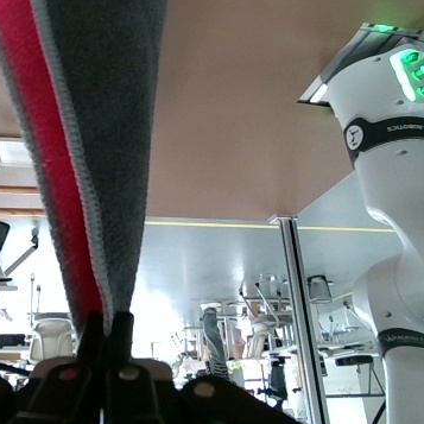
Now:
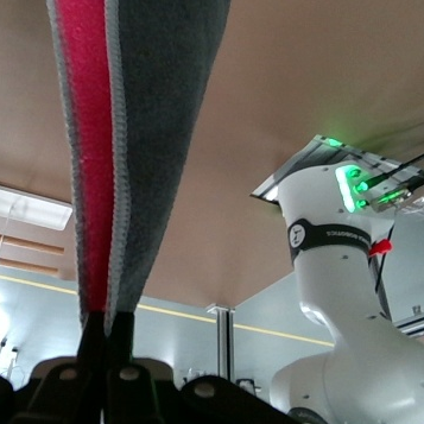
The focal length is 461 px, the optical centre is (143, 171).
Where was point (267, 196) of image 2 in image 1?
[316, 99]
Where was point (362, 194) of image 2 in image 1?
[423, 79]
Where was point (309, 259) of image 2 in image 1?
[370, 160]
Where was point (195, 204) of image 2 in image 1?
[240, 122]
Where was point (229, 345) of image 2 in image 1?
[296, 249]
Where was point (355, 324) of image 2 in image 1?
out of view
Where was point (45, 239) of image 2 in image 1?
hidden
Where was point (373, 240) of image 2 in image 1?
out of view
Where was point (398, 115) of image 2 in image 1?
out of view
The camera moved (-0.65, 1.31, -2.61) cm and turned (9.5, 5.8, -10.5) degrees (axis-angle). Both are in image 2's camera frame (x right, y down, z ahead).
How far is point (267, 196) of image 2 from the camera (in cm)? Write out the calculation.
Same point in image 1: (316, 99)
Lens distortion: small
Corrected for the turn = (316, 99) rotated by (-9.5, -5.8, 10.5) degrees = (267, 204)
Shift in y = 204 − 196 = 8 px, too small to triangulate
Estimated depth ≈ 85.8 cm
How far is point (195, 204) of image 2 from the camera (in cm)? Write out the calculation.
Same point in image 1: (240, 122)
Lens distortion: small
Corrected for the turn = (240, 122) rotated by (-9.5, -5.8, 10.5) degrees = (192, 212)
Shift in y = 212 − 204 = 8 px, too small to triangulate
Estimated depth ≈ 90.0 cm
